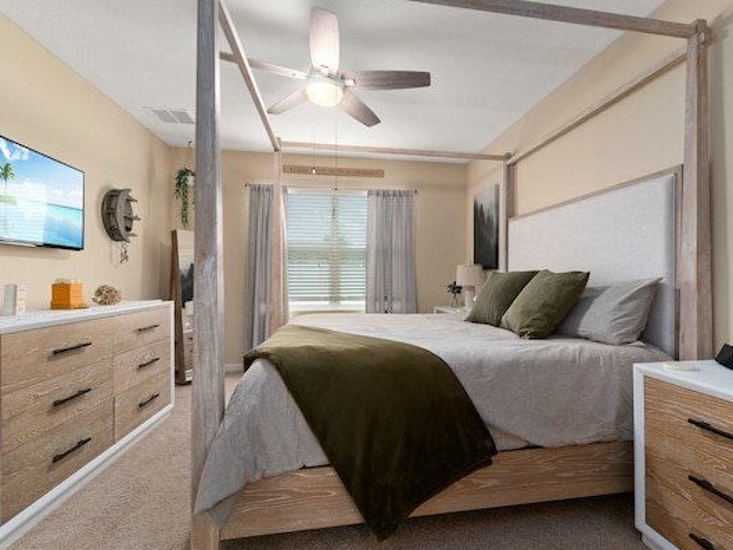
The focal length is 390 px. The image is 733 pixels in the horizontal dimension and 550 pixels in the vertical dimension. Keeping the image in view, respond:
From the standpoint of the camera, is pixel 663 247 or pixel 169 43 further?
pixel 169 43

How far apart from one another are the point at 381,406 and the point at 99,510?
152 centimetres

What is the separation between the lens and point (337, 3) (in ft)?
7.11

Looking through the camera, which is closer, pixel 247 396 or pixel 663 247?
pixel 247 396

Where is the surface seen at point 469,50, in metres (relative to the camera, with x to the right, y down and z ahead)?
(0.68, -1.47, 2.56)

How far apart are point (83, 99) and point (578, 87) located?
12.0ft

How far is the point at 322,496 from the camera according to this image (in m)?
1.49

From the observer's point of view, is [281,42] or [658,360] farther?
[281,42]

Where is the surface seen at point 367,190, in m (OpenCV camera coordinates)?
(0.03, -1.03, 4.83)

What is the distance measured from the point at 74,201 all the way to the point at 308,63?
1.92 metres

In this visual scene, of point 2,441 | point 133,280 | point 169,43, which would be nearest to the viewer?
point 2,441

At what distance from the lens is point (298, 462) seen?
147 cm

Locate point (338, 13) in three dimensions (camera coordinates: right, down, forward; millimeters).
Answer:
(-147, -1473, 2249)

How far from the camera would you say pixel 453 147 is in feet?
14.6

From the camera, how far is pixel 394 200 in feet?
15.9

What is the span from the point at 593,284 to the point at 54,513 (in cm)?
313

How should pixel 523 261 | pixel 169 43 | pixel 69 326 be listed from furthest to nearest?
pixel 523 261 > pixel 169 43 > pixel 69 326

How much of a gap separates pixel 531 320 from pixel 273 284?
227 cm

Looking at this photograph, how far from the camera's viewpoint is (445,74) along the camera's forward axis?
113 inches

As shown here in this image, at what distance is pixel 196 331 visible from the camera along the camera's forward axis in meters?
1.48

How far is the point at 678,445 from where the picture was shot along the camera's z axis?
4.50 ft

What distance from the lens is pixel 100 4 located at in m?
2.29

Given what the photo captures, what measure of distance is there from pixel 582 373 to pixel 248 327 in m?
3.76
